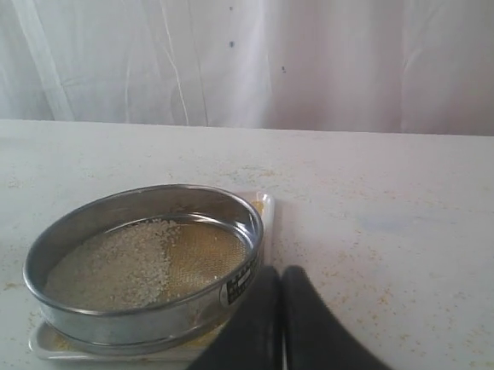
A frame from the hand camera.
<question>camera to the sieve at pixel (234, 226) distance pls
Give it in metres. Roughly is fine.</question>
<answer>Approx. 0.46m.</answer>
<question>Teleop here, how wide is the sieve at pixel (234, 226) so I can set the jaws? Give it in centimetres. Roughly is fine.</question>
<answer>Approx. 19cm.</answer>
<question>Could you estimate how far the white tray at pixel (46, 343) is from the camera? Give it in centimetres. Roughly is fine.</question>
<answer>Approx. 35cm.</answer>
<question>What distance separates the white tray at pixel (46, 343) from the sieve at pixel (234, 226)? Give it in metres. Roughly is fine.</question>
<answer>Approx. 0.20m.</answer>
